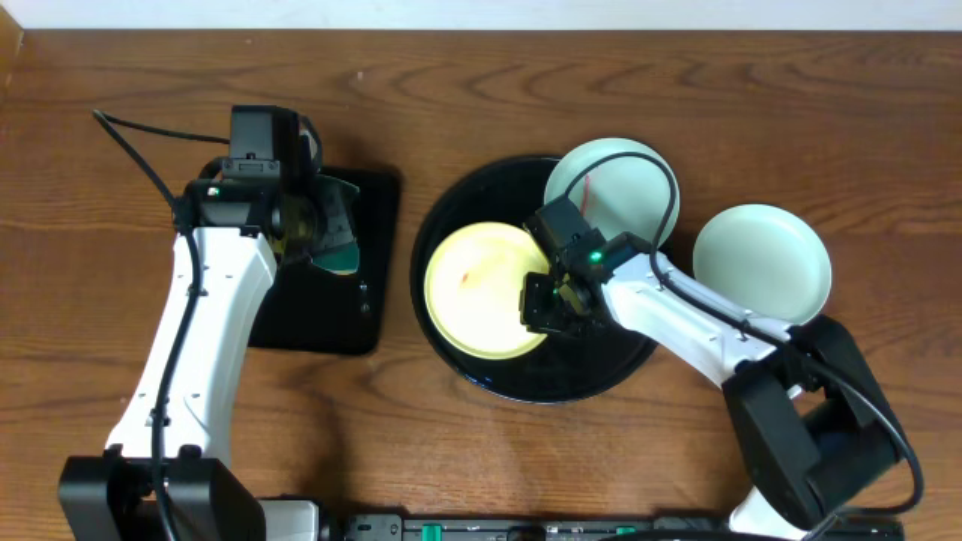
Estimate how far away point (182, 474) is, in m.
0.400
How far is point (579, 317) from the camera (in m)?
0.767
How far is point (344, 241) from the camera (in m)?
0.708
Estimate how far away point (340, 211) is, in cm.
70.8
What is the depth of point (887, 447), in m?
0.464
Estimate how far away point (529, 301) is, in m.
0.805
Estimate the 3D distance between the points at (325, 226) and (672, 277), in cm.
35.0
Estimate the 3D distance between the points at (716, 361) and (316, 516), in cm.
42.1
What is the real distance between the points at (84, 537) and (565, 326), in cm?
52.7
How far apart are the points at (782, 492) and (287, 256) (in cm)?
50.3
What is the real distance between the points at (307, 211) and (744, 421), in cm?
42.9
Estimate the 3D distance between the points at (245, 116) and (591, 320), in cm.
45.0
